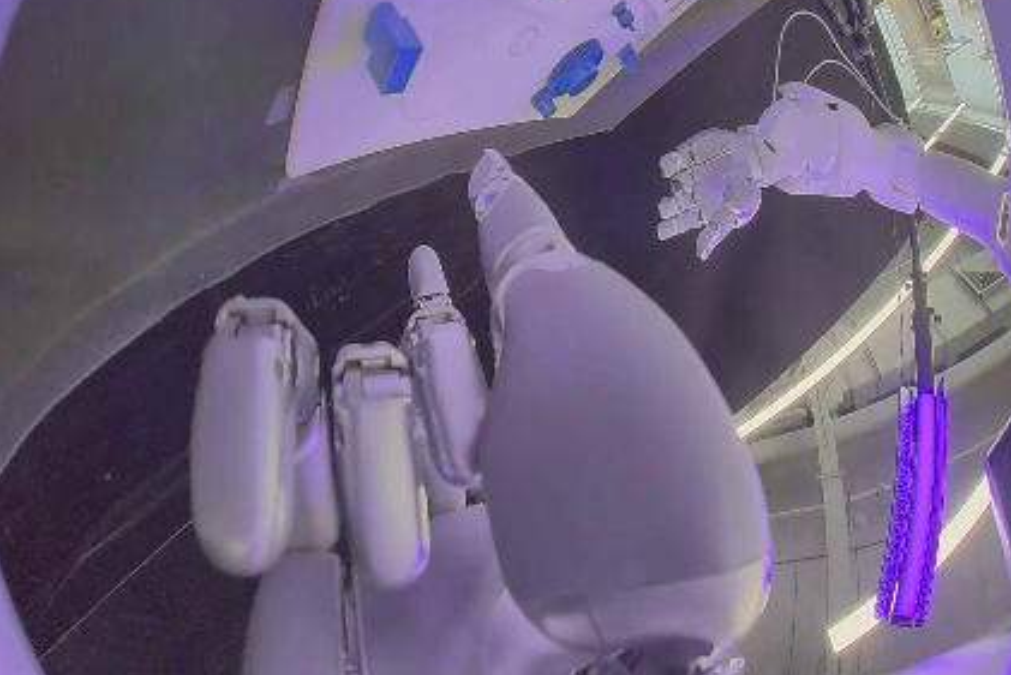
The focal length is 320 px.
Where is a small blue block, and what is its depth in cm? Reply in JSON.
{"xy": [392, 39], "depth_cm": 9.9}
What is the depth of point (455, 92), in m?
0.198
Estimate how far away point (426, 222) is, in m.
0.801
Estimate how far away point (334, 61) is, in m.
0.110
